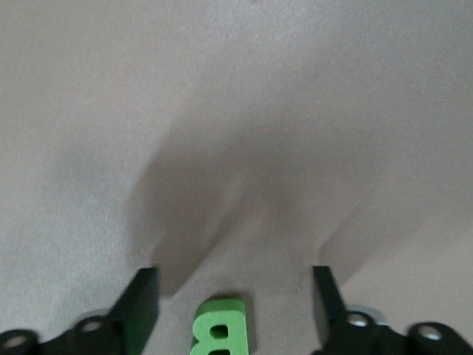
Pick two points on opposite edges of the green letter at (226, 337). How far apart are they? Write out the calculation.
Real size ≈ 2.1 cm
Edges: (195, 337), (246, 337)
Apparent size = 246 - 195 = 51 px
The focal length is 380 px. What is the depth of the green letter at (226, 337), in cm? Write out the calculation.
Distance = focal length × real size / apparent size = 380 × 2.1 / 51 = 15.6 cm
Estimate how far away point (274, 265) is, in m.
0.157
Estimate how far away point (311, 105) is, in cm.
14.6
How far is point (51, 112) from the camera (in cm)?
14.6
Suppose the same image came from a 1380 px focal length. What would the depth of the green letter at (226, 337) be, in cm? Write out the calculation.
Distance = focal length × real size / apparent size = 1380 × 2.1 / 51 = 56.8 cm
